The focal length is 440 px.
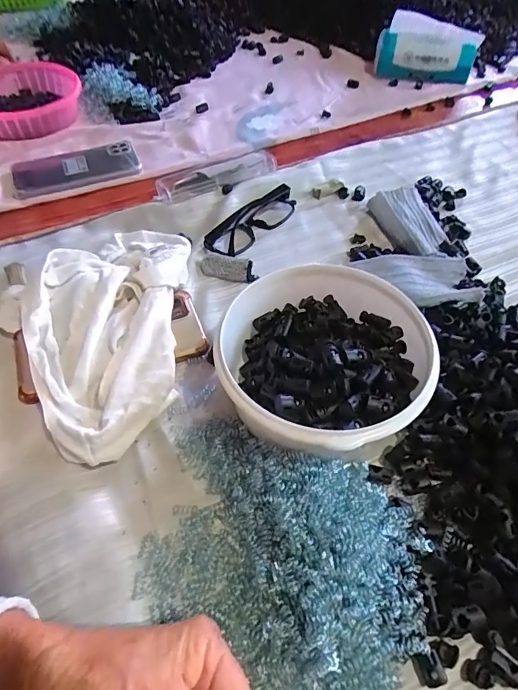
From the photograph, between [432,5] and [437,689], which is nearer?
[437,689]

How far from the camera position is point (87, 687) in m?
0.200

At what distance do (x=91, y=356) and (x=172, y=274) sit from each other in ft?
0.358

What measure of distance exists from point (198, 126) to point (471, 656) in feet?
2.523

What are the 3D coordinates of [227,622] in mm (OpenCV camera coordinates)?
(-20, 176, 279)

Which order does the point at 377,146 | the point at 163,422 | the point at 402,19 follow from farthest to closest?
the point at 402,19
the point at 377,146
the point at 163,422

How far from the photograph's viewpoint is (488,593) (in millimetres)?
272

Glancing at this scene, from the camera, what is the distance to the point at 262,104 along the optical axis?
782 millimetres

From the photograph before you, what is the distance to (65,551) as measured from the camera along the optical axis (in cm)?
30.6

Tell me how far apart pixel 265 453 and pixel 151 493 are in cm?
9.5

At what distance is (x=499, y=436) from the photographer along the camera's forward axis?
0.323 meters

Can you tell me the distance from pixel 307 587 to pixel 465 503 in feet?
0.427

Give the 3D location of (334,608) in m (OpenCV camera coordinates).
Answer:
(0.045, 0.158, 0.264)

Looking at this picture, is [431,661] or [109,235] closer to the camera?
[431,661]

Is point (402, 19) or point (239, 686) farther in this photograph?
point (402, 19)

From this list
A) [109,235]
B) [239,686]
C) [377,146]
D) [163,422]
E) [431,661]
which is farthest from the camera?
[377,146]

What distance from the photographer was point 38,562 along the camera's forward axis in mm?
304

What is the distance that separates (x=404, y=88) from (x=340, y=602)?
821 millimetres

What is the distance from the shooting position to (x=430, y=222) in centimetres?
50.2

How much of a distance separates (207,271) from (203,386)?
15.2 centimetres

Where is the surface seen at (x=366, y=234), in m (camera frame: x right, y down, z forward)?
(0.127, -0.130, 0.520)

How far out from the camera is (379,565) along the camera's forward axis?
0.281 meters

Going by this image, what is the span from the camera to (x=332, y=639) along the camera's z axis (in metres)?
0.260
